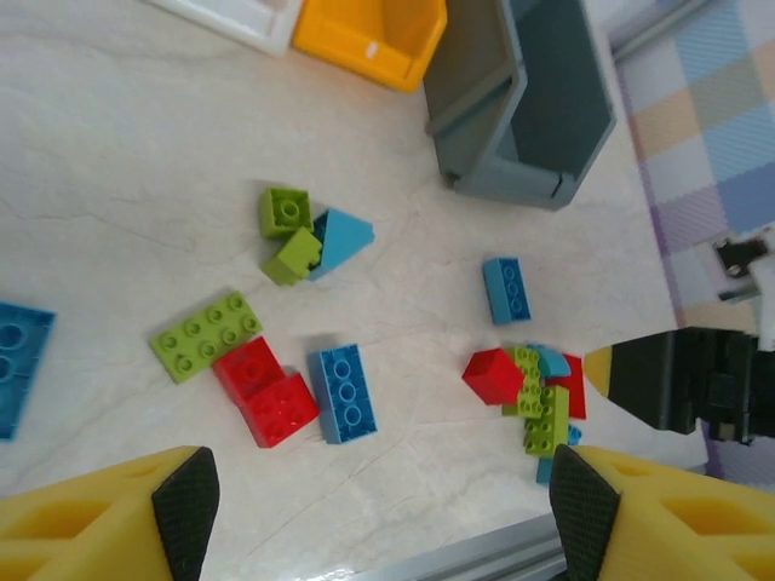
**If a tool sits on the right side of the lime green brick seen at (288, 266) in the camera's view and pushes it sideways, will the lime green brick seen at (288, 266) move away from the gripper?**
Yes.

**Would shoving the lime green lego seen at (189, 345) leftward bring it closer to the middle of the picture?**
No.

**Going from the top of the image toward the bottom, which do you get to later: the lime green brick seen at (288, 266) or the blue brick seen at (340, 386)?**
The blue brick.

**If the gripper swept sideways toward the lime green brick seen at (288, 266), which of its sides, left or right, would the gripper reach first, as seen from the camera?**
Right.

